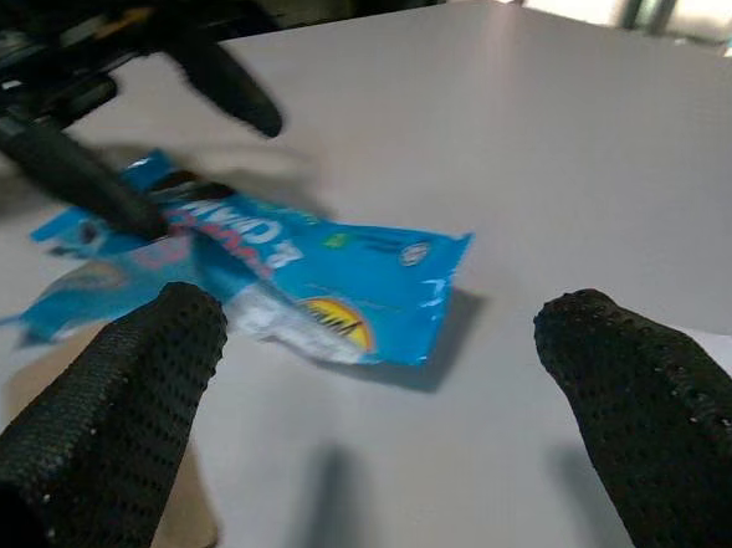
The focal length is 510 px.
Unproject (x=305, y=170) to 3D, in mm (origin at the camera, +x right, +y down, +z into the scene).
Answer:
(-36, -60, 292)

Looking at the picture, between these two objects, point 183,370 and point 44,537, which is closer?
point 44,537

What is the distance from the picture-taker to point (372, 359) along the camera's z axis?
0.598 feet

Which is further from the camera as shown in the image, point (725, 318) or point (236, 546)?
point (725, 318)

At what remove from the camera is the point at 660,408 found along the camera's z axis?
0.07 meters

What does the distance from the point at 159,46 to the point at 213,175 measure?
7.7 cm

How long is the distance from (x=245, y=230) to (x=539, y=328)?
0.16m

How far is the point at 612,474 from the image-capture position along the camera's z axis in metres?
0.08

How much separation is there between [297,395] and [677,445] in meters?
0.13

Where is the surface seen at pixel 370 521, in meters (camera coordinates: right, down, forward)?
(0.001, 0.070, 0.146)

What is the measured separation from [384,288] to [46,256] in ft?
0.52

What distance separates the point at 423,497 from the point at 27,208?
247 mm

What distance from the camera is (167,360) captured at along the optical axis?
77 millimetres

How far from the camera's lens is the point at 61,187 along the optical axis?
0.18 m

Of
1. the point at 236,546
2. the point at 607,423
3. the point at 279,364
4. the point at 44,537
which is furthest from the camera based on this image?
the point at 279,364

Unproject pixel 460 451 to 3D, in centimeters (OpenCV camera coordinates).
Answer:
(2.9, 5.6, 16.1)

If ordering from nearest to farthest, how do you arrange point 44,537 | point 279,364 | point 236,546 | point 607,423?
point 44,537, point 607,423, point 236,546, point 279,364

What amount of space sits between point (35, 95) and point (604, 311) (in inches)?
7.77

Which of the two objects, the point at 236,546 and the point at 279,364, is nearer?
the point at 236,546

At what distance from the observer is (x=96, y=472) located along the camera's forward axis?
61mm

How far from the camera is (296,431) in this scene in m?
0.17

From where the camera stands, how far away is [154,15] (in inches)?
8.34

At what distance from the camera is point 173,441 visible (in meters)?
0.08
